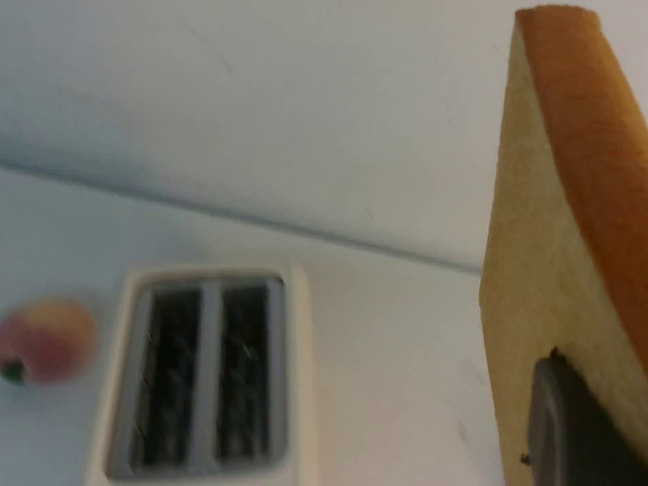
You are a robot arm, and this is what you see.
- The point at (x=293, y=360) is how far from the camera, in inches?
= 15.2
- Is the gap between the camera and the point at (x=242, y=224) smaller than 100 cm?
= yep
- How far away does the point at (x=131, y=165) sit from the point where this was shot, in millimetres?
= 696
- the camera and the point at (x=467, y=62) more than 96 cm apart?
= nope
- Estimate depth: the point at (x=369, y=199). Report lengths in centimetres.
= 63.1
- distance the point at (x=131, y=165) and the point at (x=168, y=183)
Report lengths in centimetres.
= 4.3
